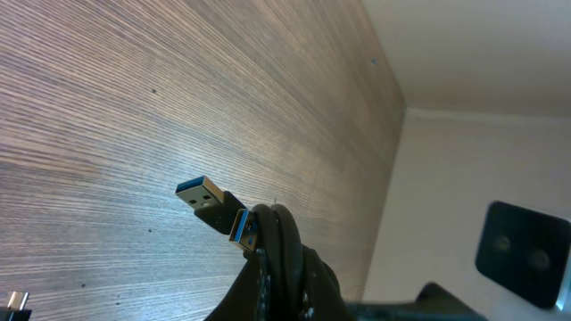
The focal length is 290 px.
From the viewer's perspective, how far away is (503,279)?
141 millimetres

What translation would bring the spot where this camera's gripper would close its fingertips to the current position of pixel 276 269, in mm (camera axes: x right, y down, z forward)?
(-2, -4, -16)

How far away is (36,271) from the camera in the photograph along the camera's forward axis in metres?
0.18

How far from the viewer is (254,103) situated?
12.78 inches

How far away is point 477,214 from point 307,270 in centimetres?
83.0

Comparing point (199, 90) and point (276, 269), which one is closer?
point (276, 269)

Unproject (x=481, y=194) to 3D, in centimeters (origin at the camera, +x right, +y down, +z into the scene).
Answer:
(50.8, 8.7, 74.6)

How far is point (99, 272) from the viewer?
0.701 ft

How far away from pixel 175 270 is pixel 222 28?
9.18 inches

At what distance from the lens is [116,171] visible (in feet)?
0.70

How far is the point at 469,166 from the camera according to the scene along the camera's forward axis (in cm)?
77.4

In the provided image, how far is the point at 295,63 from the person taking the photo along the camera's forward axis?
37.7cm

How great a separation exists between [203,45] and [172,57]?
36mm

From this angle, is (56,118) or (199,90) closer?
(56,118)

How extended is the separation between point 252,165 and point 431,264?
659mm

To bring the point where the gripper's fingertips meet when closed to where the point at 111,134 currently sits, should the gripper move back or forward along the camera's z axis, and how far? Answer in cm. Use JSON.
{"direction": "forward", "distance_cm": 11.1}

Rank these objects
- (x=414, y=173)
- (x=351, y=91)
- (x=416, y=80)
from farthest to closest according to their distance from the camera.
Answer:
(x=414, y=173) > (x=416, y=80) > (x=351, y=91)

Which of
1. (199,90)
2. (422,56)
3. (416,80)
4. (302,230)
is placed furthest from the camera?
(416,80)

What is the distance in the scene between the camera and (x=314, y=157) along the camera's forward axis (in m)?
0.46

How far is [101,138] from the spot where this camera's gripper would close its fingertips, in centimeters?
17.3

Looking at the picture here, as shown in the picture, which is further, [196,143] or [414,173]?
[414,173]

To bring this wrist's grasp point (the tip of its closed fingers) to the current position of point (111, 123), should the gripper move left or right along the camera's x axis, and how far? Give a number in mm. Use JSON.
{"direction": "left", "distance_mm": 124}

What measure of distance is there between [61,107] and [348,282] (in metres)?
0.67

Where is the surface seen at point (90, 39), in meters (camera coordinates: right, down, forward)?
(-0.127, -0.079, 0.186)

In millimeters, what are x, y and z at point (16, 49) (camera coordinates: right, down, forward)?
(-149, -62, 159)

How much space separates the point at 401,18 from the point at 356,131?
22.2cm

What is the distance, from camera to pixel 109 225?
21.4cm
